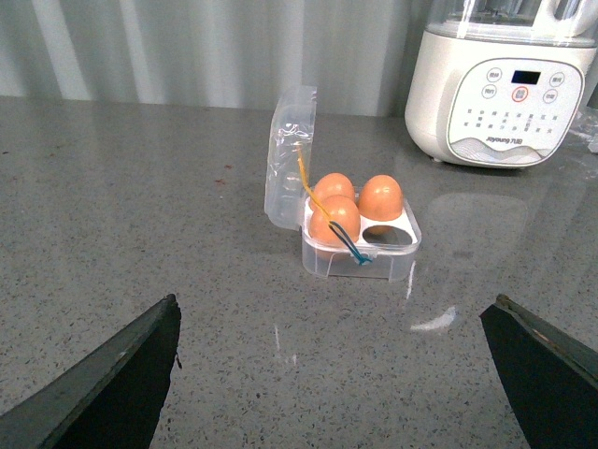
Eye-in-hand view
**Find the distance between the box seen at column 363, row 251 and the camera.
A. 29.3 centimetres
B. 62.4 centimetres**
A

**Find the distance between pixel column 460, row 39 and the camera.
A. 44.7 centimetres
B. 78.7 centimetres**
A

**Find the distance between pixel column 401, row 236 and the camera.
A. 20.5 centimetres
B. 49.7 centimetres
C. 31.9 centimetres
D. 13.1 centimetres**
C

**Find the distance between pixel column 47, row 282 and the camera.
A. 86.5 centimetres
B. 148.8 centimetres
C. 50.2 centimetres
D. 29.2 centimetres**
D

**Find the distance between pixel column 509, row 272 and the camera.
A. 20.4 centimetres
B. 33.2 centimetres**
B

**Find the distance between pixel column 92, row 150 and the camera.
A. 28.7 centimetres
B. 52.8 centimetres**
B

